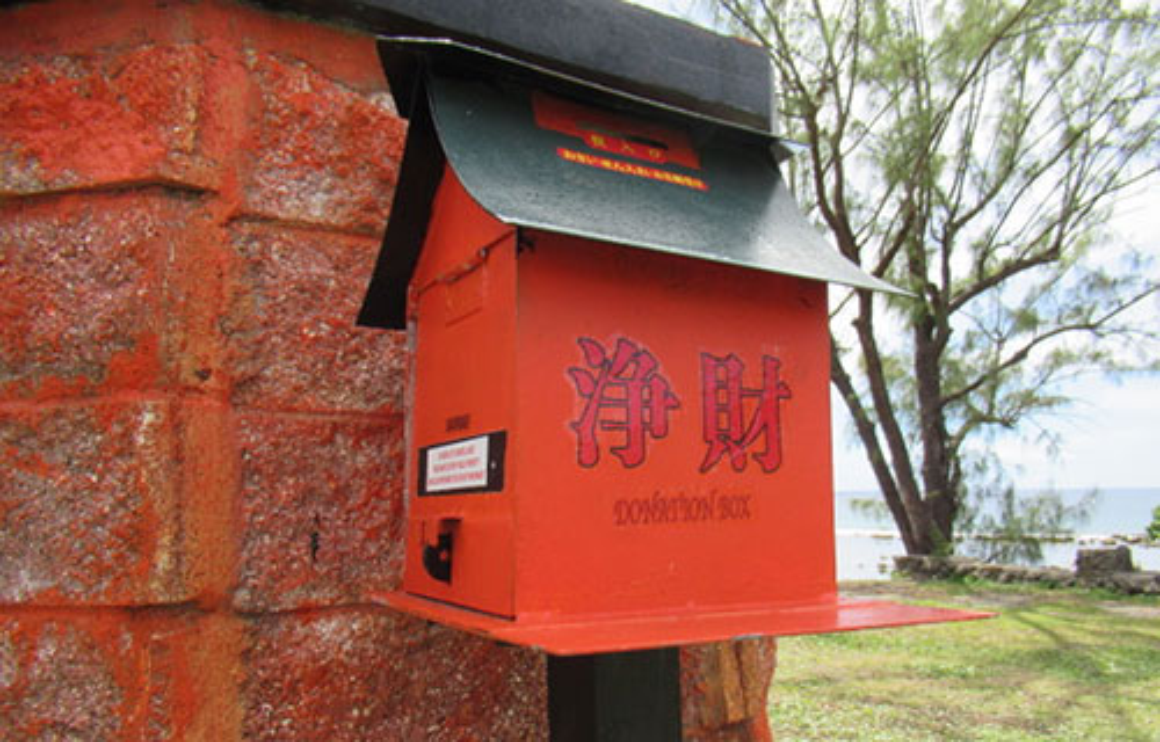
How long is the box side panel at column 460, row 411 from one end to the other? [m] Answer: 0.297 m
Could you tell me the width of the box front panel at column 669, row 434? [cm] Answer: 24.9 cm
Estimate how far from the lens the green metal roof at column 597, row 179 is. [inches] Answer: 35.6 in
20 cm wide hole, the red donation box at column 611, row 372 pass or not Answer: nope
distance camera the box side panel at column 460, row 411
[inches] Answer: 36.2 in
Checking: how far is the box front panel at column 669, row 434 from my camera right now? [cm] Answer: 87.4 cm
